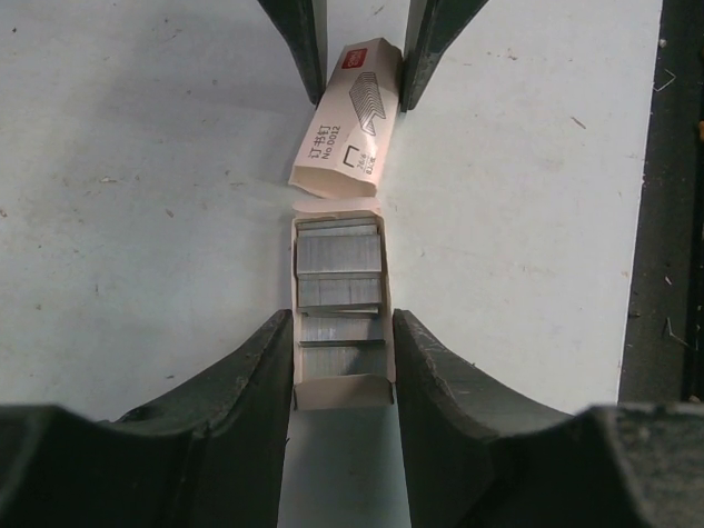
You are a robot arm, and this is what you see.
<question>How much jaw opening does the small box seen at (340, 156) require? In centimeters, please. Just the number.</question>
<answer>2.6</answer>
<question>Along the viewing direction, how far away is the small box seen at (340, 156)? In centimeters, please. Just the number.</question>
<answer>15.2</answer>
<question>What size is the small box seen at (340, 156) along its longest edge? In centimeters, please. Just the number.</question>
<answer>5.8</answer>
